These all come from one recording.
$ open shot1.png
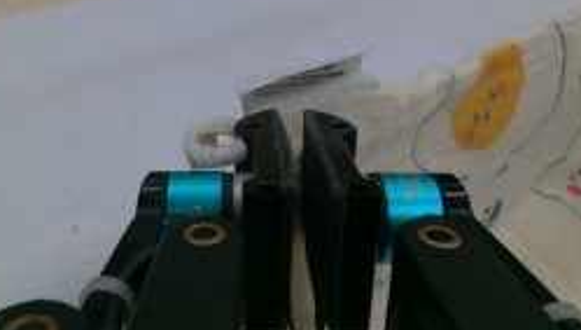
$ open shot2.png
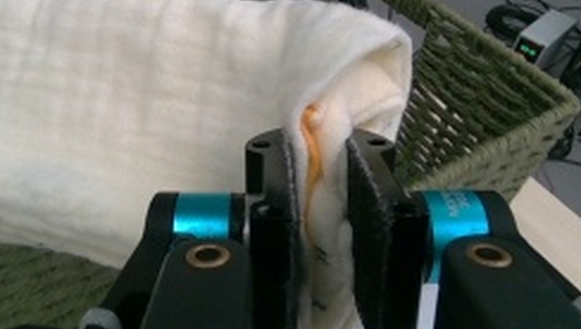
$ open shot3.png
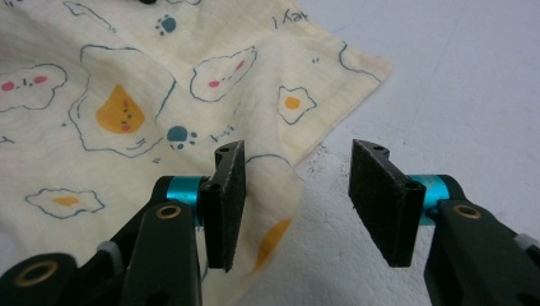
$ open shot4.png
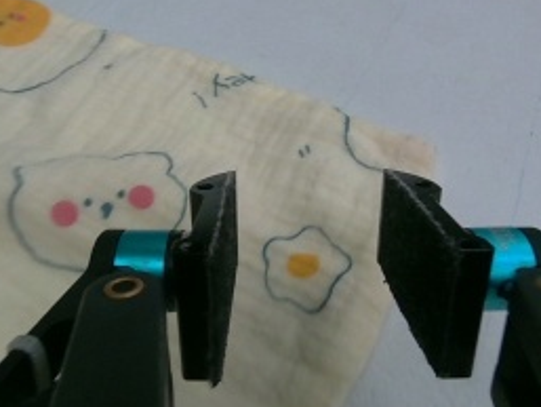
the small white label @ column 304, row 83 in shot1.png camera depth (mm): 142
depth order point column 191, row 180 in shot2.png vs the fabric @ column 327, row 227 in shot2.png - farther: point column 191, row 180 in shot2.png
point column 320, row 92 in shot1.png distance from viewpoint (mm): 145
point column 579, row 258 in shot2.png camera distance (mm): 351
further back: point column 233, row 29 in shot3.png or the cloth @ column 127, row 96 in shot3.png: point column 233, row 29 in shot3.png
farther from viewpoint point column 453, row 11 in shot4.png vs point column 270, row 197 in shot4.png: point column 453, row 11 in shot4.png
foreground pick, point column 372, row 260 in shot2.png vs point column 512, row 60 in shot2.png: point column 372, row 260 in shot2.png
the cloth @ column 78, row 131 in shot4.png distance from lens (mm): 172
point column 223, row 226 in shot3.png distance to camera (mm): 75
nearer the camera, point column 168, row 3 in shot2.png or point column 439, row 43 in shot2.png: point column 168, row 3 in shot2.png
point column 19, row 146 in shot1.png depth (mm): 200
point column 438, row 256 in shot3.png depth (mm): 66
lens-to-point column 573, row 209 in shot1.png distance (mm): 238
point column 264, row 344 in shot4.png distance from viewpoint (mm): 135
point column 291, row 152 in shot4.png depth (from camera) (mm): 173
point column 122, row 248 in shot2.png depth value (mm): 146
